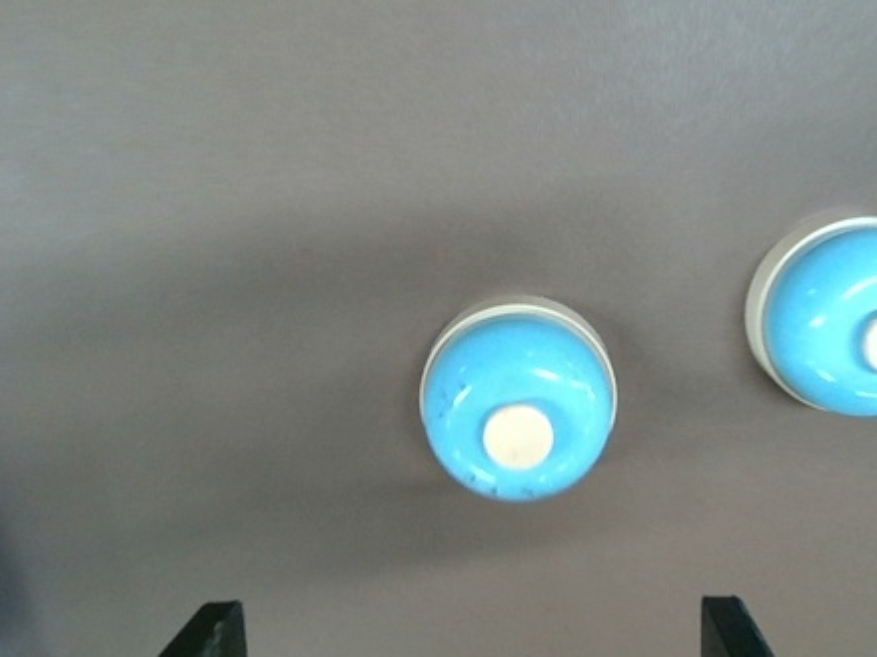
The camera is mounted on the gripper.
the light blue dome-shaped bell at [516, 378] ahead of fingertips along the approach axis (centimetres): 5.5
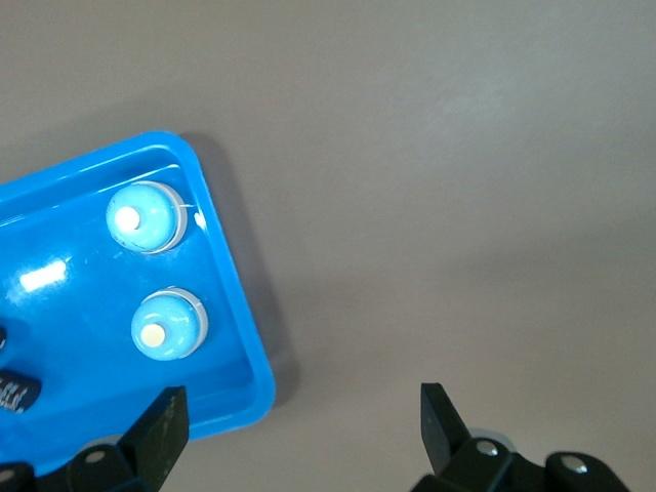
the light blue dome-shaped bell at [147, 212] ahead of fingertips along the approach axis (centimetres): 16.9
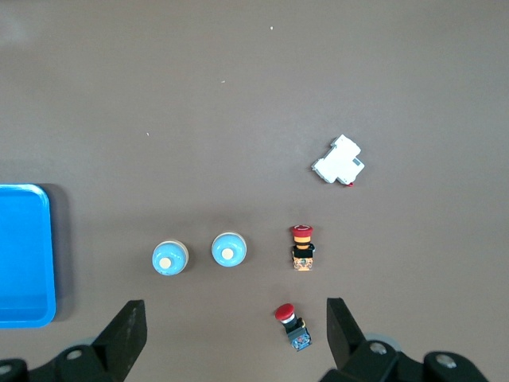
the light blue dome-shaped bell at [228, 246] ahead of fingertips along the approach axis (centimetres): 36.4
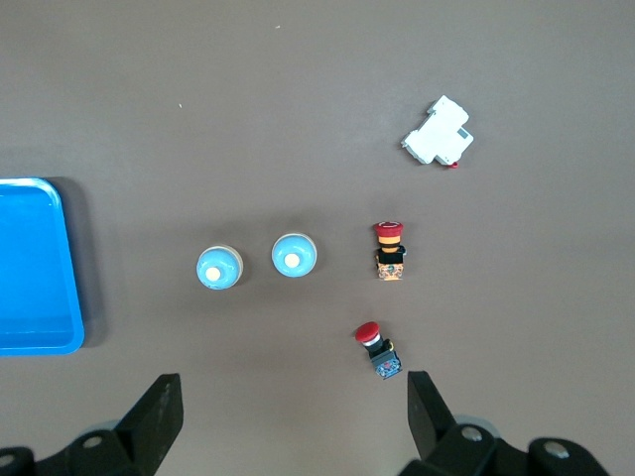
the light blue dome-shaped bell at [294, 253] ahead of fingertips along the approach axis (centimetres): 35.2
